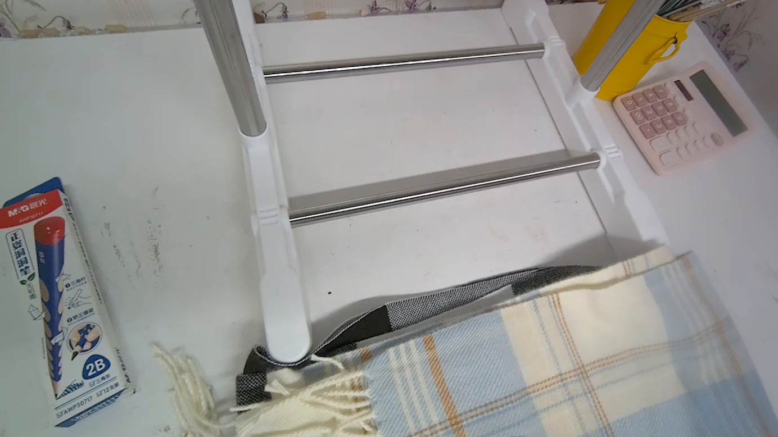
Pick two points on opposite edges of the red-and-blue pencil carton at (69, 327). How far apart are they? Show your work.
Real span ≈ 18.1 cm
Edges: (30, 195), (94, 410)
Span in the image = sqrt((94 - 30)^2 + (410 - 195)^2) = 224 px
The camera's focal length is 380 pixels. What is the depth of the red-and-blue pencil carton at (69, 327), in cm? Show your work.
Depth = focal length * real span / span in the image = 380 * 18.1 / 224 = 30.7 cm
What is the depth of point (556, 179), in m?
0.448
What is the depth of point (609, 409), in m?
0.332
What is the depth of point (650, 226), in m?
0.393
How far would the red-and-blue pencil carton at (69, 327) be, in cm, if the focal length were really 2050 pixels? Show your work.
Depth = focal length * real span / span in the image = 2050 * 18.1 / 224 = 165.6 cm
